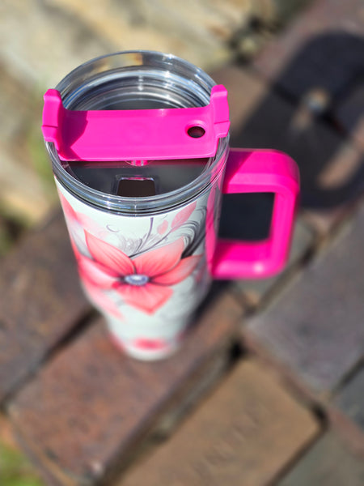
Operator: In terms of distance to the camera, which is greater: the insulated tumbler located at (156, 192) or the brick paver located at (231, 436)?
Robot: The brick paver.
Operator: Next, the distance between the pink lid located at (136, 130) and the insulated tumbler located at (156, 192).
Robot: 1.6 in.
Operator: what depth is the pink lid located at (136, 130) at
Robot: 20.9 in.
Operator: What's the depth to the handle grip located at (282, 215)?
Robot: 24.2 in.
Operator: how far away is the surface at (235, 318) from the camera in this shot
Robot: 29.7 in.
